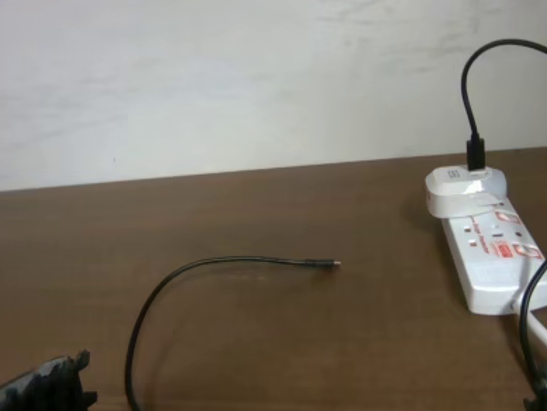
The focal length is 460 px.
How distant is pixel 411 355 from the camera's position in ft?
1.016

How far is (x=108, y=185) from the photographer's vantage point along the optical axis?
2.248 ft

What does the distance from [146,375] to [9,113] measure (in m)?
0.494

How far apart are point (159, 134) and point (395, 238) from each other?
1.195ft

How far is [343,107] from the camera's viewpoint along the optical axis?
586mm

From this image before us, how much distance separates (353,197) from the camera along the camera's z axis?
531 millimetres

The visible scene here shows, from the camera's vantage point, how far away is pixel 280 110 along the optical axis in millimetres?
601

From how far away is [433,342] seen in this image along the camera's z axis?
0.317 meters

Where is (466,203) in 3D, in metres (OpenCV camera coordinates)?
(0.173, -0.002, 0.399)

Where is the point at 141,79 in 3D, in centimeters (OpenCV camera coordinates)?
(-17.0, -16.3, 60.9)

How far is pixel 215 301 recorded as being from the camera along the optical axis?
1.312 ft

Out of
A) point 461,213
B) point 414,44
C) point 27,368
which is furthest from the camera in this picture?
point 414,44

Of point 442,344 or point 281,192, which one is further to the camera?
point 281,192

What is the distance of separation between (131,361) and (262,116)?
1.180 feet

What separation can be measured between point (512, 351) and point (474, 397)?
51 mm

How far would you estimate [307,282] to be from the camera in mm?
403

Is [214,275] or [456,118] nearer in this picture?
[214,275]

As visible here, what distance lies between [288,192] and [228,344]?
10.08 inches

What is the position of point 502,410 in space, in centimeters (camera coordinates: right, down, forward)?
(13.8, 12.3, 26.0)

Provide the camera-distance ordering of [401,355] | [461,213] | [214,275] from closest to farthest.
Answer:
[401,355] < [461,213] < [214,275]

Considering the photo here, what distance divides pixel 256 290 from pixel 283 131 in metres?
0.273

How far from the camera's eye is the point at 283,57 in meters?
0.568

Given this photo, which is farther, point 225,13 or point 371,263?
point 225,13
